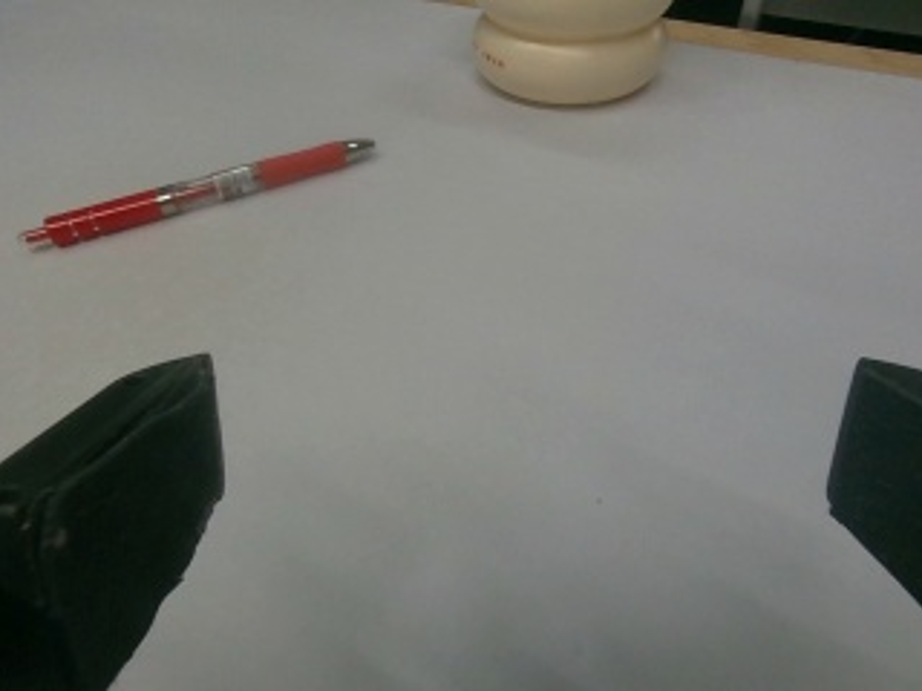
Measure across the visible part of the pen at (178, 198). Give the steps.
Real size ~ 14.8 cm
Edge pixels: (21, 241), (372, 147)
Size in the image = sqrt((372 - 21)**2 + (241 - 147)**2) = 363 px
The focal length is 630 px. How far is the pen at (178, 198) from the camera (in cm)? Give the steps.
Depth = focal length * real size / size in the image = 630 * 14.8 / 363 = 25.7 cm
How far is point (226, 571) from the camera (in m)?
0.15
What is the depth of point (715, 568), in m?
0.15
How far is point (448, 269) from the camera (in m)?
0.23
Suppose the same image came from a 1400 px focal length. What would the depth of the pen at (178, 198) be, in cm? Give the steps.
Depth = focal length * real size / size in the image = 1400 * 14.8 / 363 = 57.1 cm
